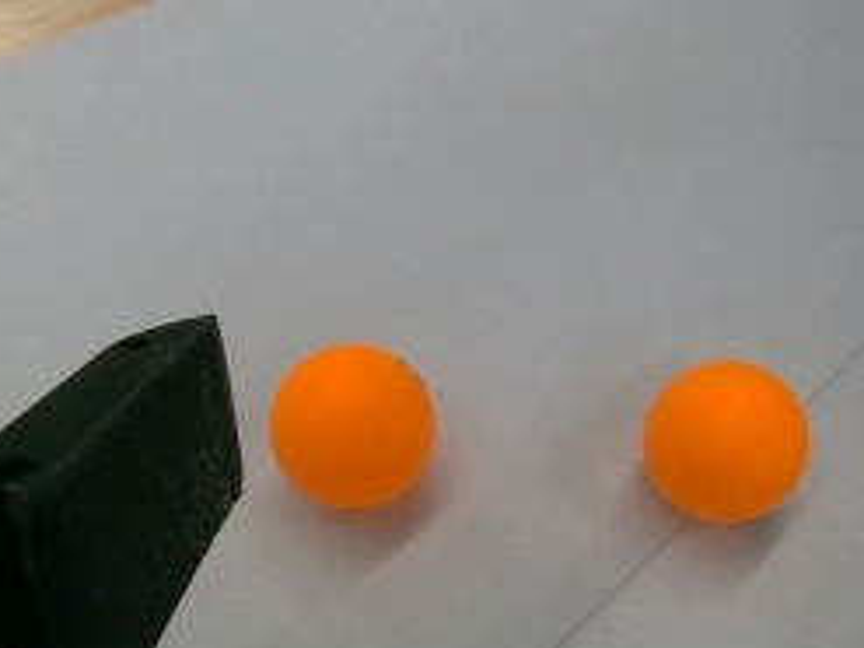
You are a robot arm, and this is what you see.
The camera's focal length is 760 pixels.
**Determine the physical width of the orange ball at pixel (351, 425). Round it.**
Approximately 4 cm.

**distance camera the orange ball at pixel (351, 425)
Round it.**
Looks like 17 cm.

